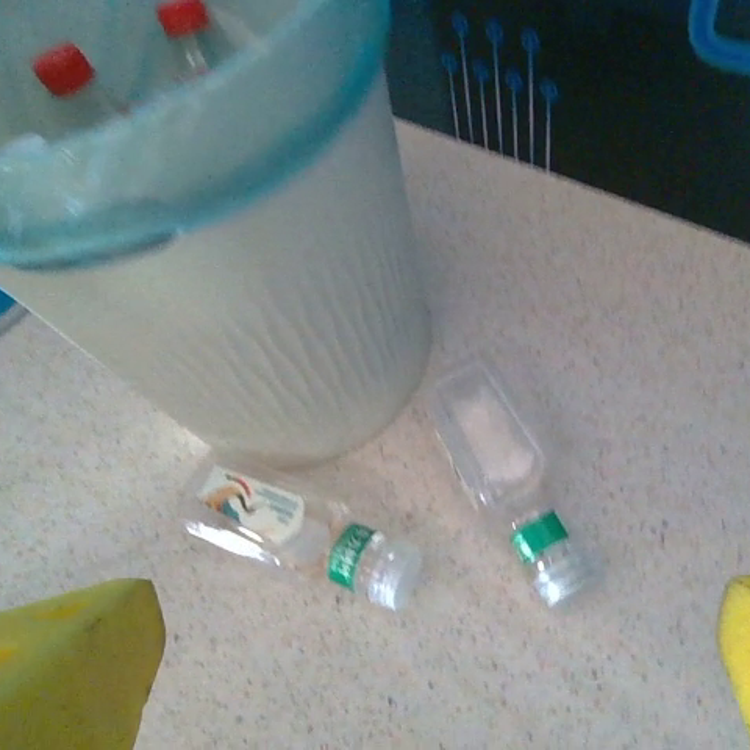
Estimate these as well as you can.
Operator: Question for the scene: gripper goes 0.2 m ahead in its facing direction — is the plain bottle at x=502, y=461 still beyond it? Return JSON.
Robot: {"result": true}
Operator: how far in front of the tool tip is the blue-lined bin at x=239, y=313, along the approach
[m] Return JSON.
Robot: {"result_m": 0.217}
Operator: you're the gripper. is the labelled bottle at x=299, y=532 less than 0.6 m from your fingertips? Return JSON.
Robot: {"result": true}
